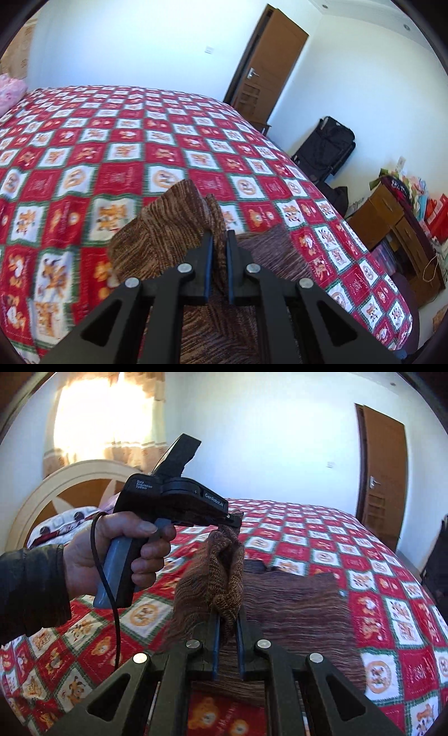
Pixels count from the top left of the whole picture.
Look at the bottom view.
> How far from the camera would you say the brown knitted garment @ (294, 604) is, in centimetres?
Its depth is about 26.1 centimetres.
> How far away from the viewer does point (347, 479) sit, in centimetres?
157.9 centimetres, roughly.
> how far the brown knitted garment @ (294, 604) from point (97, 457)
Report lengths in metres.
They're about 1.772 metres apart.
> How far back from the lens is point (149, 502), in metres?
I'd say 0.140 metres.
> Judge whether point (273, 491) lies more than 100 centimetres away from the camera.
yes
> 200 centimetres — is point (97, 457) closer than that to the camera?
yes
